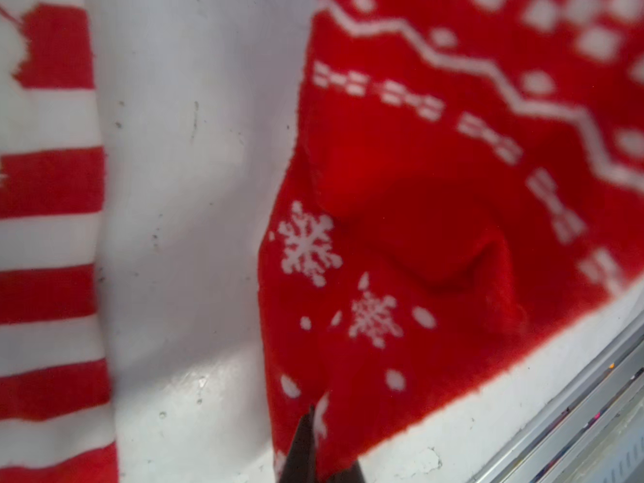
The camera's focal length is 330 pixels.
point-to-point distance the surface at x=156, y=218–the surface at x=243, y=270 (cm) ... 3.4
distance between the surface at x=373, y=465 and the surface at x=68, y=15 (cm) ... 20.3
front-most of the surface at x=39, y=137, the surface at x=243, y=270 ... surface at x=39, y=137
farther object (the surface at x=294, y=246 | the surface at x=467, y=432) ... surface at x=467, y=432
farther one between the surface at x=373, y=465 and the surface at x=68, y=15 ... surface at x=373, y=465
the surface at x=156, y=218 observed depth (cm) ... 11.2
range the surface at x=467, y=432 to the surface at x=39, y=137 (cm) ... 23.2
